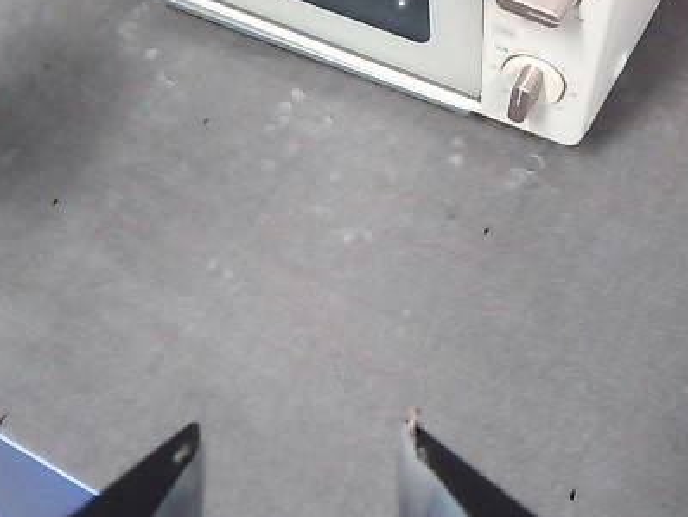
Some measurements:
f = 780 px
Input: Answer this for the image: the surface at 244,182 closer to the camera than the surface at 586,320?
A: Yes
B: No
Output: B
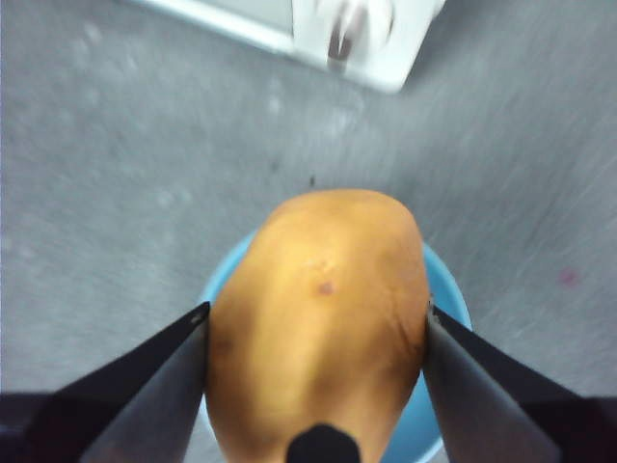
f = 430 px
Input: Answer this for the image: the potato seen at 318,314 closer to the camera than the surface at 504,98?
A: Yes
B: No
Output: A
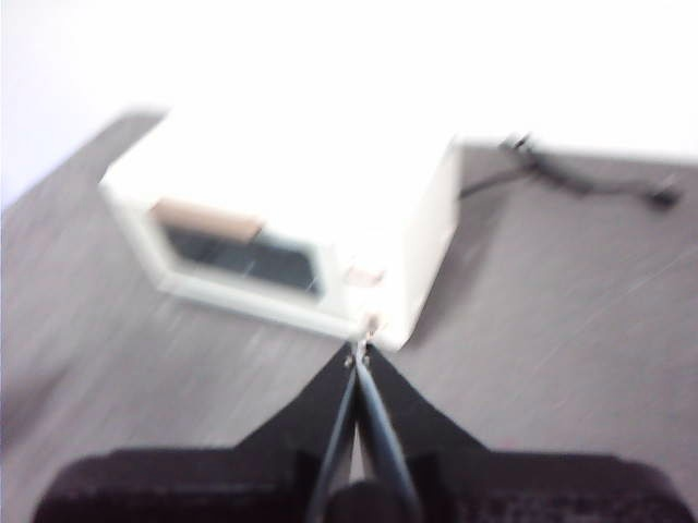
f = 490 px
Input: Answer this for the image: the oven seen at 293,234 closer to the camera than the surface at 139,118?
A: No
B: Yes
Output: B
